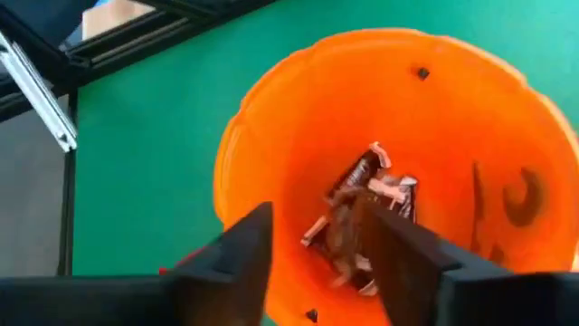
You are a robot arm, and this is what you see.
As the crow flies, the orange bucket located at x=408, y=136 to the surface at x=397, y=33 is 9 cm.
The distance from the camera to the surface at x=347, y=282 is 23 cm.
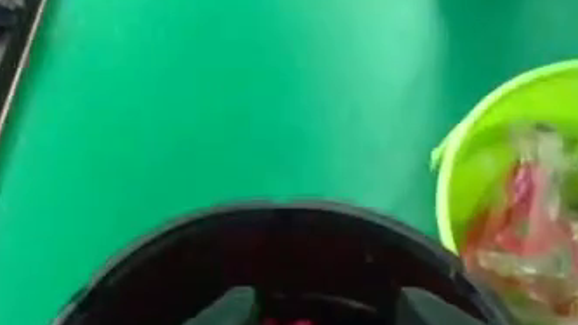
As the crow flies, the black bucket located at x=280, y=240 to the surface at x=117, y=266 is 6 cm.
The distance from the camera to the black bucket located at x=280, y=240 is 22 cm.
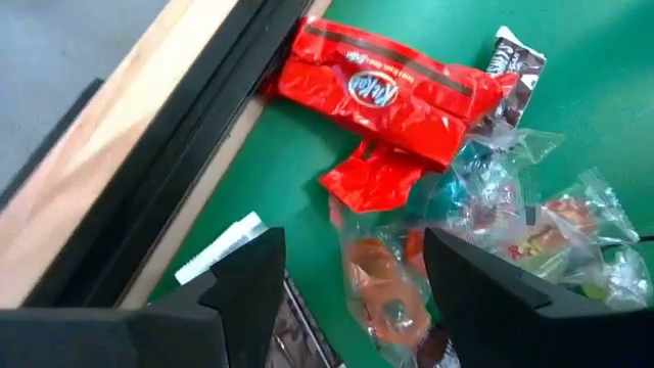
As the crow flies, the red wrapper located at x=393, y=97 to the surface at x=429, y=292 is 8 cm.
The distance from the camera to the surface at x=310, y=54 is 12 cm.
